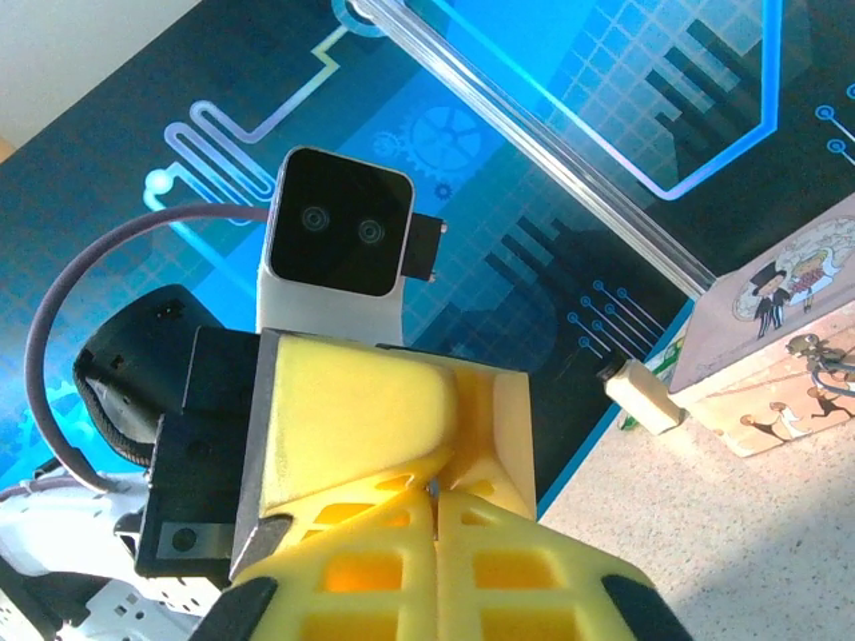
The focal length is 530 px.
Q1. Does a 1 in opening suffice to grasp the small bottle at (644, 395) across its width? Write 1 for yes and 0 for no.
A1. 0

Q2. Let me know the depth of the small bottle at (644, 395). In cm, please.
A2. 59.6

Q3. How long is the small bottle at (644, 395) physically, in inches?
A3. 3.8

